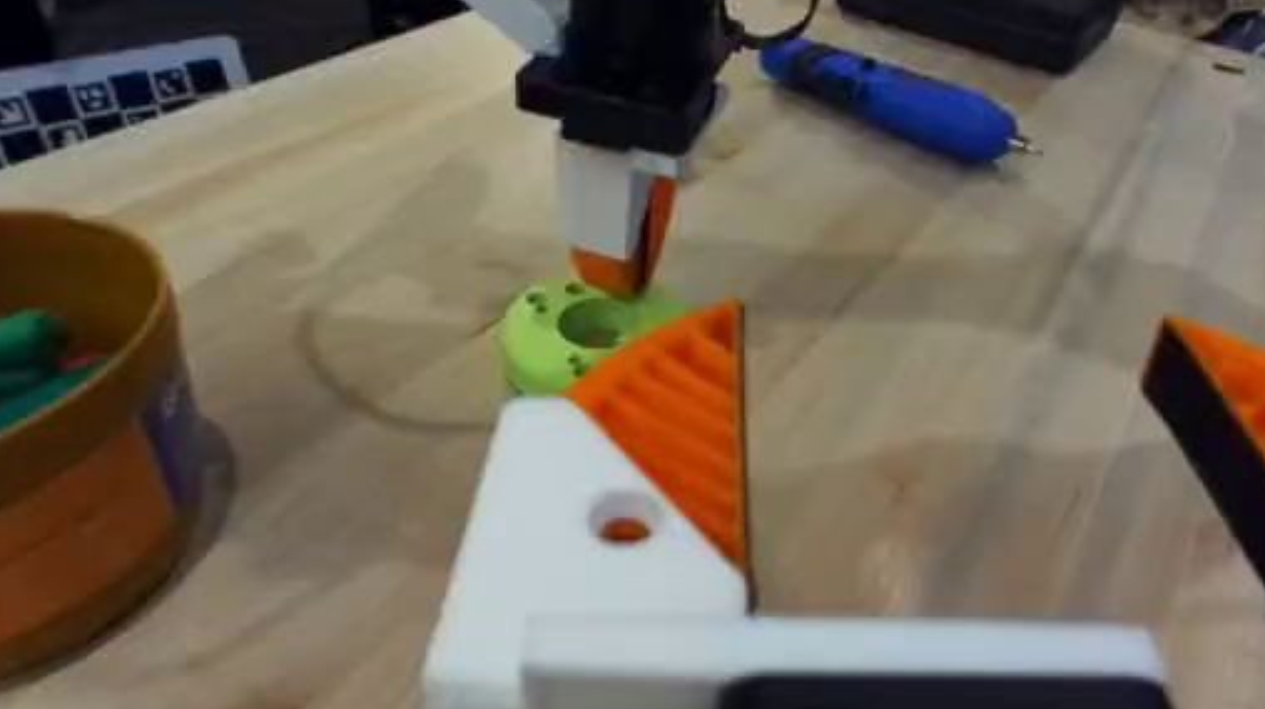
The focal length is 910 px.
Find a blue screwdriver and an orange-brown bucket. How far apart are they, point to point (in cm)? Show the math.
Blue screwdriver: at (947, 118), depth ~ 60.9 cm
Orange-brown bucket: at (73, 486), depth ~ 26.0 cm
Offset in the image plane ~ 37.5 cm
Depth offset = 60.9 - 26.0 = 34.9 cm
Total distance = sqrt(offset in the image plane**2 + depth offset**2) = sqrt(37.5**2 + 34.9**2) = 51.2 cm
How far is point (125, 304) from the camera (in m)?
0.33
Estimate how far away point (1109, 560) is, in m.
0.36
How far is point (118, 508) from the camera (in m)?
0.28
